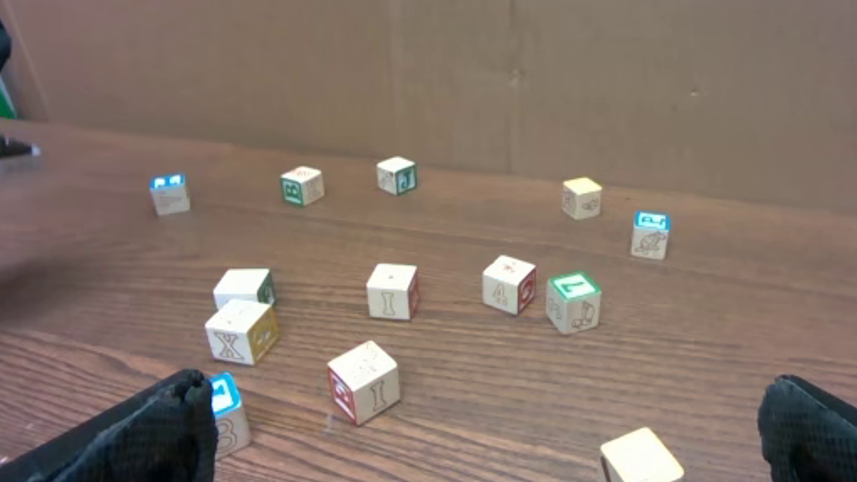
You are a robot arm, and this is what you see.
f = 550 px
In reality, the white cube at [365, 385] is 4.0 centimeters wide.
